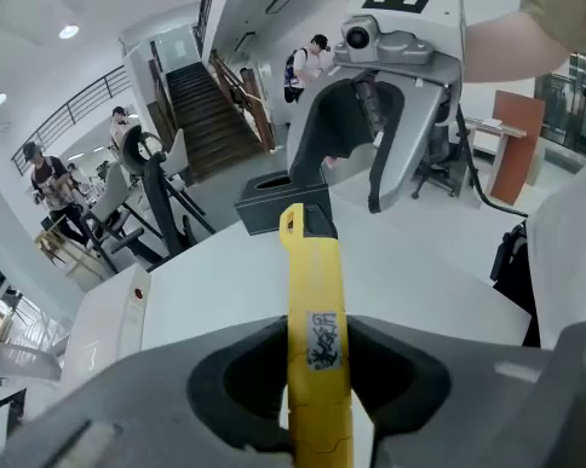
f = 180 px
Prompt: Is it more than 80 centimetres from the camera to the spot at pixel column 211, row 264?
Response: no

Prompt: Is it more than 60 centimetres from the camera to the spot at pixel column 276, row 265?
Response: no

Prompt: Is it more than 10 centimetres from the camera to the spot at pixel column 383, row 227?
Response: yes

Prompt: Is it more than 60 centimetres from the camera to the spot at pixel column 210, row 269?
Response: no

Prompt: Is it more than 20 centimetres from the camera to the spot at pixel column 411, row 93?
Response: no

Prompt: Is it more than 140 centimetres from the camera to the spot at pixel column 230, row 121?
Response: yes

